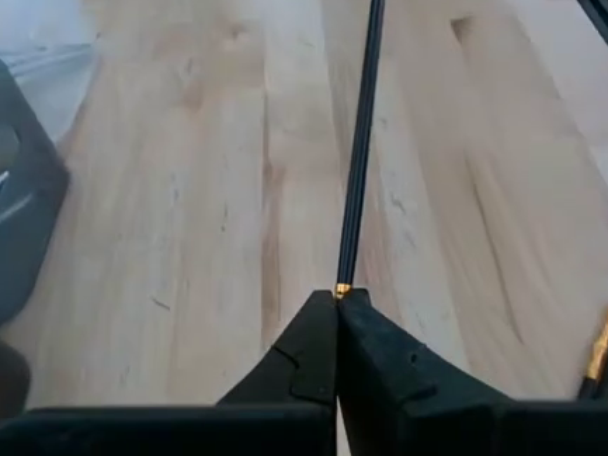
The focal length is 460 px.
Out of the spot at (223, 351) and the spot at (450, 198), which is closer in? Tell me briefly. the spot at (223, 351)
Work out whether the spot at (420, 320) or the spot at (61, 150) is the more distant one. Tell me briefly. the spot at (61, 150)
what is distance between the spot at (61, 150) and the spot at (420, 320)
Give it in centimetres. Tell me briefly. approx 26.8 cm
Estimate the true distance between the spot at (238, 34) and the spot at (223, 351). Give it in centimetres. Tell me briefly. Roughly 26.5 cm in a straight line.
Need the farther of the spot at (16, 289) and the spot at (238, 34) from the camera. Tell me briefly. the spot at (238, 34)
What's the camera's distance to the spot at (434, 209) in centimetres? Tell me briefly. Roughly 24.9 cm from the viewpoint.
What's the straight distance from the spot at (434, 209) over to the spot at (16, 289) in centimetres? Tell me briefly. Best guess: 23.0 cm.
